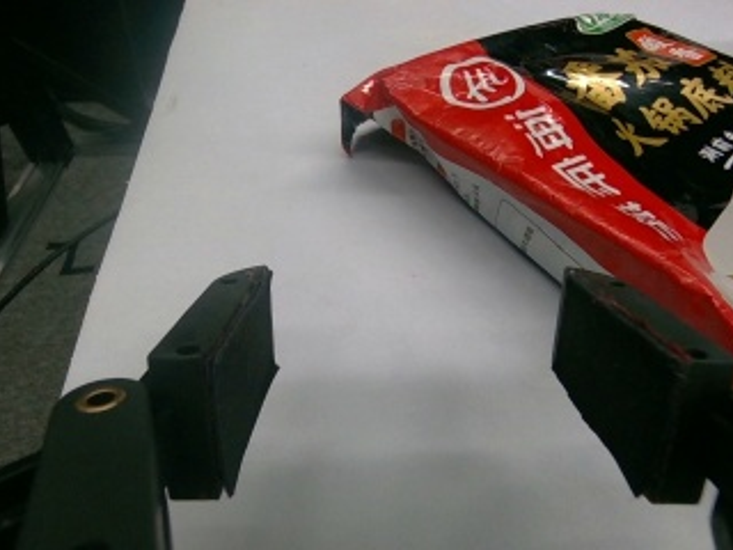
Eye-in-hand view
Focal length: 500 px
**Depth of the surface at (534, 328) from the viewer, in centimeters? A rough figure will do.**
Estimated at 14 centimeters.

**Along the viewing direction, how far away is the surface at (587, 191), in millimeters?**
139 millimeters or so.

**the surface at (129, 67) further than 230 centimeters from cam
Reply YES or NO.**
NO

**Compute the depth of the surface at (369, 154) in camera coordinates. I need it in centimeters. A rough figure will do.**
The depth is 20 centimeters.

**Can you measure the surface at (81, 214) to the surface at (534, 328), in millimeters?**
I get 1186 millimeters.

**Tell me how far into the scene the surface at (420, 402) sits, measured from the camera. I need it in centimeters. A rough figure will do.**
It's roughly 13 centimeters from the lens.

